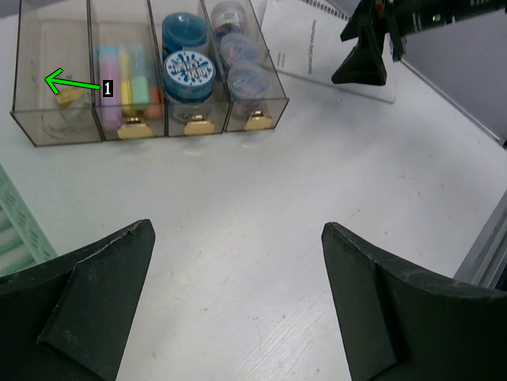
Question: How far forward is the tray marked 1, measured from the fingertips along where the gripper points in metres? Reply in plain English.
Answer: Estimated 0.298 m.

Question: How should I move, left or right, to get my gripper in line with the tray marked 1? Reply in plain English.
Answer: Confirmed: left.

